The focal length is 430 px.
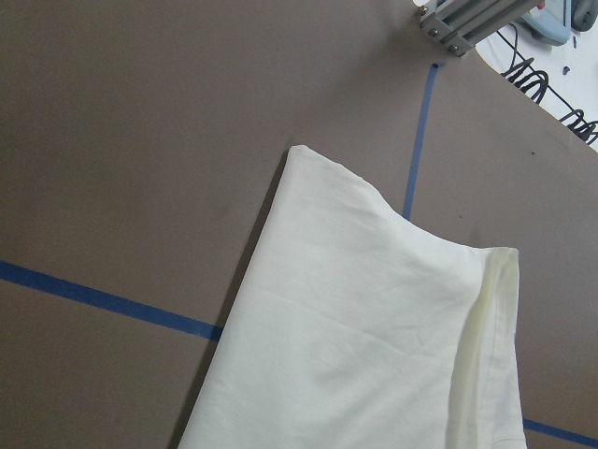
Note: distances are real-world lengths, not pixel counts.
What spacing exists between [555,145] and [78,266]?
59.7cm

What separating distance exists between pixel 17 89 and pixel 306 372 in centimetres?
27.9

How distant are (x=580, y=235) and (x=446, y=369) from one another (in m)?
0.320

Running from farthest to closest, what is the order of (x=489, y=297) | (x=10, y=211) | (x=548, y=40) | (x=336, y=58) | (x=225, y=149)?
(x=548, y=40)
(x=489, y=297)
(x=336, y=58)
(x=225, y=149)
(x=10, y=211)

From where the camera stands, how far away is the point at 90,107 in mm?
296

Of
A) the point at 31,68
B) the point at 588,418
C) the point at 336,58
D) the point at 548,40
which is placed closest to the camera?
the point at 31,68

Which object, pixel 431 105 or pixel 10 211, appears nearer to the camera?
pixel 10 211

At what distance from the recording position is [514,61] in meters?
0.731

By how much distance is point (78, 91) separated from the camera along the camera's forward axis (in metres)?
0.294

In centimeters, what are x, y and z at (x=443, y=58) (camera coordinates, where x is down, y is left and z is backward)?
(-19.3, -16.5, -49.9)

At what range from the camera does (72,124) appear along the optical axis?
0.288 meters

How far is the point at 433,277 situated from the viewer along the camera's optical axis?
42.6 cm

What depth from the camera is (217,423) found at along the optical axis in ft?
0.975

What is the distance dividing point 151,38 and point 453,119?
0.328 metres

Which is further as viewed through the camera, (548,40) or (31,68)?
(548,40)

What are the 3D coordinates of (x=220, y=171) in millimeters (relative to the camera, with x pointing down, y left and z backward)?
(-43, 60, -335)

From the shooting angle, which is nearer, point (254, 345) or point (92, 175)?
point (92, 175)

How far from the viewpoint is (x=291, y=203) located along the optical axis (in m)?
0.360

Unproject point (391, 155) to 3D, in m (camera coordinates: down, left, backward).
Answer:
(-0.070, -0.090, -0.430)

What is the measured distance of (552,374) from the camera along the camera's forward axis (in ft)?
1.623

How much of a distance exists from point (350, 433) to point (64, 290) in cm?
23.6

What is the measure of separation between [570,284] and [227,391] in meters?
0.462

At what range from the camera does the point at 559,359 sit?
0.506 meters
